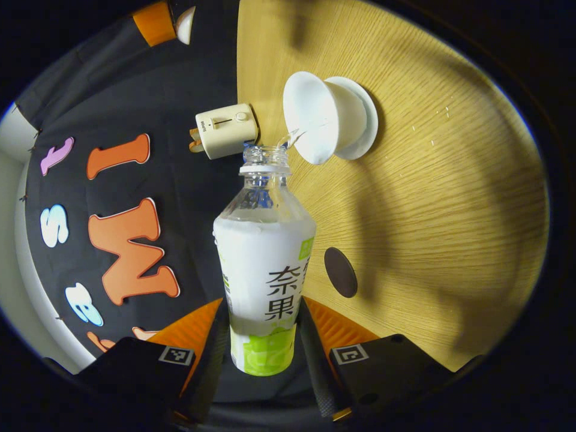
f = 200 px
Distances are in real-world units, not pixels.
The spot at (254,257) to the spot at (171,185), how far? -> about 62 centimeters
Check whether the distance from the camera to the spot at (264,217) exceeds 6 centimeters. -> yep
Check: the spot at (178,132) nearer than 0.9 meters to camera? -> yep
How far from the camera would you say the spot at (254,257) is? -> about 8 centimeters
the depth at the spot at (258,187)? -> about 9 centimeters
